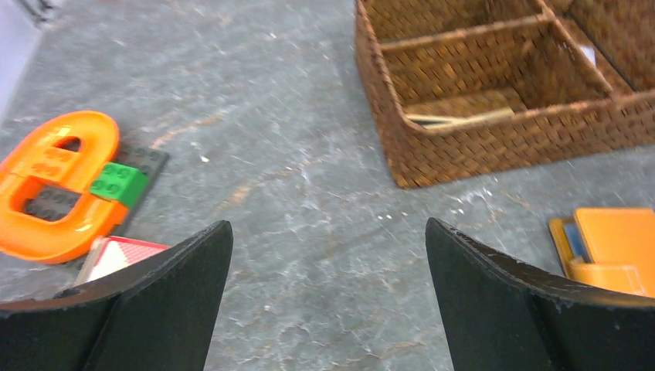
How far to the left or right of where the gripper is pointing is the brown woven divided tray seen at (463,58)? Answer in a sentence. For the fingers to line up with the brown woven divided tray, the hand should shift 11.9cm to the right.
How far to the left or right of where the gripper is pointing is the orange e-shaped toy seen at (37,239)? Answer in a sentence. For the fingers to line up with the orange e-shaped toy, the hand should shift 23.5cm to the left.
How far to the left or right of where the gripper is pointing is the green brick? Answer in a sentence. For the fingers to line up with the green brick, the hand should shift 18.0cm to the left.
How much more must the gripper move forward for its fingers to be level with the orange e-shaped toy? Answer in a sentence. The orange e-shaped toy lies ahead of the gripper tips, along the gripper axis, by 5.7cm.
i need the depth for the green brick
Answer in a sentence. The distance between the lens and the green brick is 28.2cm.
